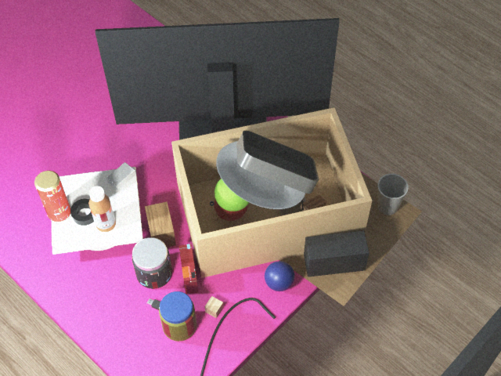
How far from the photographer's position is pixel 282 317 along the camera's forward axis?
1775mm

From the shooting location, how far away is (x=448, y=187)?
2678mm

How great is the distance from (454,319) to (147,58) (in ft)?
4.08

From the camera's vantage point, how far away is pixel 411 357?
236.0cm

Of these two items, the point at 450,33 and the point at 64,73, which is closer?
the point at 64,73

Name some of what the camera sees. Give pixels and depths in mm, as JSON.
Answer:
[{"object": "can", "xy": [52, 196], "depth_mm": 1731}, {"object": "bottle", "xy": [102, 210], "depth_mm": 1732}]

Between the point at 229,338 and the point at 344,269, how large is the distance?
0.973 feet

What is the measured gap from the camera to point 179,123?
2051 millimetres

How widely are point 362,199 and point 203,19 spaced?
156.1 centimetres

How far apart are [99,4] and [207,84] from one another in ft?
2.00

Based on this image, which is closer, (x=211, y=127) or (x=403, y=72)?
(x=211, y=127)

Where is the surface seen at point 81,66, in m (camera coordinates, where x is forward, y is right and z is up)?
(2.170, -0.449, 0.322)

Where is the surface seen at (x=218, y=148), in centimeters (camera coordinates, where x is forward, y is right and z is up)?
(186.7, -7.4, 9.0)

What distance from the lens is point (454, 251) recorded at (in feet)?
8.36

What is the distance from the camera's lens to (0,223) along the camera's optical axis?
1907 mm

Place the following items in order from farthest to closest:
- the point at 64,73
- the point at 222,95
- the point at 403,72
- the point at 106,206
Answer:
1. the point at 403,72
2. the point at 64,73
3. the point at 222,95
4. the point at 106,206

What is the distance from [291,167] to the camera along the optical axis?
182.0 centimetres

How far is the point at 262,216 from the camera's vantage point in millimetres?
1910
